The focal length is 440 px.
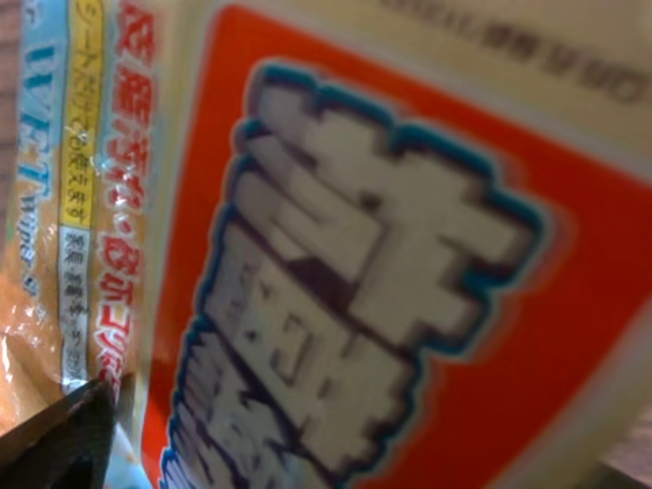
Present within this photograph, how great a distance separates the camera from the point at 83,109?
7.4 centimetres

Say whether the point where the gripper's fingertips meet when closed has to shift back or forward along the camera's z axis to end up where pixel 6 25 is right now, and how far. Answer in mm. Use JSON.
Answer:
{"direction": "back", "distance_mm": 23}

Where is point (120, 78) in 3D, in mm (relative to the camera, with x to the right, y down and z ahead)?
(-35, -29, 72)

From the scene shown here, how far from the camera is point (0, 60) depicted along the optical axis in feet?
0.242

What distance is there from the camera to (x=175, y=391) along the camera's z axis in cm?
8.4

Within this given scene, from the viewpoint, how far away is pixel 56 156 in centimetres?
7.6

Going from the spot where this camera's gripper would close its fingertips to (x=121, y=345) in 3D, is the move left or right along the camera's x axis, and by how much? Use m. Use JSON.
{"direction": "left", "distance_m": 0.033}

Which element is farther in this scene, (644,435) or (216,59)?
(644,435)

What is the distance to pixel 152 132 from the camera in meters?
0.076

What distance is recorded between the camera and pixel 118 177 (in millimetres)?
77

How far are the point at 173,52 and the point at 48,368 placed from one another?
0.070 meters

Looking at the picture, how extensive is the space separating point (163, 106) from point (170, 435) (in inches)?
2.52

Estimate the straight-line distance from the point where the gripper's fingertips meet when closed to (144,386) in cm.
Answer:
2.9

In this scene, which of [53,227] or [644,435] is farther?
[644,435]

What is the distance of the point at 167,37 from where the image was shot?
7.1cm

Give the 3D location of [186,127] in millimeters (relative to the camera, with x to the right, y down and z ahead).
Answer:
(-24, -21, 75)

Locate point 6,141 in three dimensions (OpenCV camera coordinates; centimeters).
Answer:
(-6.2, -2.0, 7.9)

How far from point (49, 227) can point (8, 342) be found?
0.030 meters

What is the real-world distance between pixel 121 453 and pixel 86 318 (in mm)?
32

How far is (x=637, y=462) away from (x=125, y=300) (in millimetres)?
127

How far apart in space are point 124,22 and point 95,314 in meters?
0.055

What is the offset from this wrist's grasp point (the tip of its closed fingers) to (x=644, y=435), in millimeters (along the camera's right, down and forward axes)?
(85, 11, 18)

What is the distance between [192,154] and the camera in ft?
0.247

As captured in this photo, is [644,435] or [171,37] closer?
[171,37]

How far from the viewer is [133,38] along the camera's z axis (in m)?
0.070
